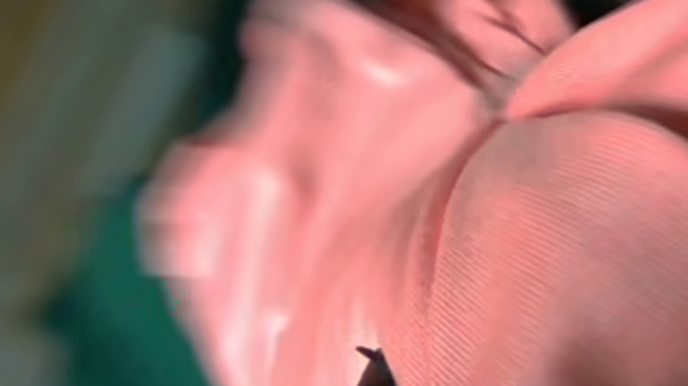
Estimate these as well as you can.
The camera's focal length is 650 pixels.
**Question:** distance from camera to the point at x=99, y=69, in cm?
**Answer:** From the viewpoint of this photo, the point at x=99, y=69 is 31.2 cm away.

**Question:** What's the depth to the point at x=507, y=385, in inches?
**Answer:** Seen from the camera, the point at x=507, y=385 lies at a depth of 2.8 in.

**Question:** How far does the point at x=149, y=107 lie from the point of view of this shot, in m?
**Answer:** The range from the camera to the point at x=149, y=107 is 0.321 m.

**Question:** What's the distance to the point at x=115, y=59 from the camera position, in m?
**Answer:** Relative to the camera, the point at x=115, y=59 sits at a depth of 0.313 m.

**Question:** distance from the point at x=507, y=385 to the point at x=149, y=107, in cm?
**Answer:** The vector from the point at x=507, y=385 to the point at x=149, y=107 has a length of 27.9 cm.

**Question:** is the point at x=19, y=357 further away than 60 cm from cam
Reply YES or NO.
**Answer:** NO

